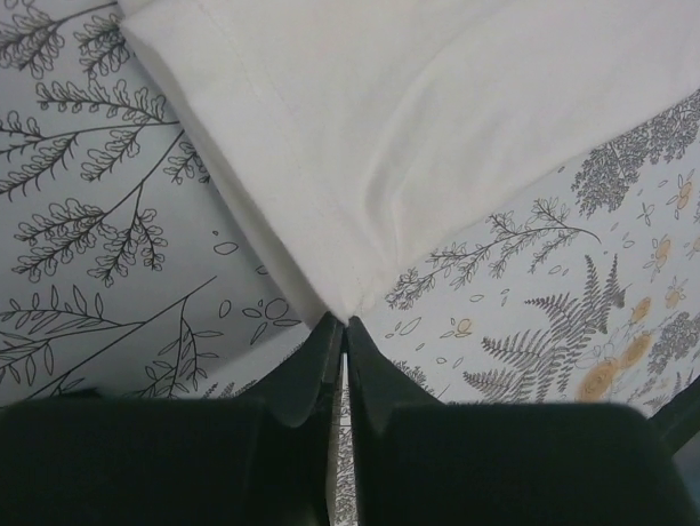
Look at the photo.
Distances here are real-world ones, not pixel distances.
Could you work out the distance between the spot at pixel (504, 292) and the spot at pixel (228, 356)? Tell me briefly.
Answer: Estimated: 12.9 cm.
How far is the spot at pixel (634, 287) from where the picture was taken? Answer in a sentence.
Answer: The depth is 27.2 cm.
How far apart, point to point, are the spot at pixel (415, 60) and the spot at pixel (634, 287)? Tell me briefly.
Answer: About 21.9 cm, straight-line.
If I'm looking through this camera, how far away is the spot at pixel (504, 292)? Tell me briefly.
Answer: Depth: 21.0 cm.
